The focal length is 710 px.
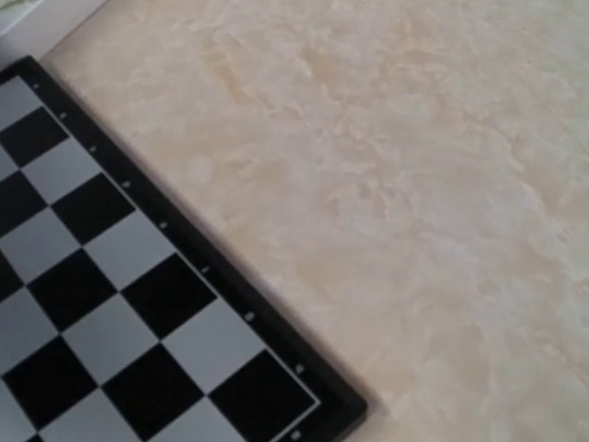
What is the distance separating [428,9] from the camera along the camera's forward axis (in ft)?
1.437

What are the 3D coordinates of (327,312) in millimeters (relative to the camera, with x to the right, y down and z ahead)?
(15, 41, 319)

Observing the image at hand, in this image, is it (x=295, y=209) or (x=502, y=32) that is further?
(x=502, y=32)

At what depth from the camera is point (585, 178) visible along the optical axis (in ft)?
1.185

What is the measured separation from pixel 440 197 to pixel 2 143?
0.231 metres

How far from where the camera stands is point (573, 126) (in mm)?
381

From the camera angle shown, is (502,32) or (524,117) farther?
(502,32)

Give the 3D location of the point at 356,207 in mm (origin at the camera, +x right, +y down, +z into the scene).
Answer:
(31, -7, 352)

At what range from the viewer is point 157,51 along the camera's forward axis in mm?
418

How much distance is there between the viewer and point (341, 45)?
1.375 feet

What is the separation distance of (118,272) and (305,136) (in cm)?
12.7

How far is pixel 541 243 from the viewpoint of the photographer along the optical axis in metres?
0.339

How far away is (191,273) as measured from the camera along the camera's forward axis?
0.312 meters

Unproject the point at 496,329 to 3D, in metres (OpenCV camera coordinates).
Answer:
(0.092, 0.049, 0.314)

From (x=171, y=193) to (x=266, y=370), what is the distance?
11.6 centimetres

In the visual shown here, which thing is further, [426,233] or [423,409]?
[426,233]

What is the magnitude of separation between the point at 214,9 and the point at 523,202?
0.748ft

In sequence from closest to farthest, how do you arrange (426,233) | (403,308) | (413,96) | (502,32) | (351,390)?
(351,390) < (403,308) < (426,233) < (413,96) < (502,32)

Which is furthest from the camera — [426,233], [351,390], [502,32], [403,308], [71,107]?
[502,32]

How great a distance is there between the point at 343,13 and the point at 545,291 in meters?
0.217

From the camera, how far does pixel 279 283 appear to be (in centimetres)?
32.8

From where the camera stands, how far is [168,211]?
0.331 meters

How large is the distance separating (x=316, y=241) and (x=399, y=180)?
5.7cm
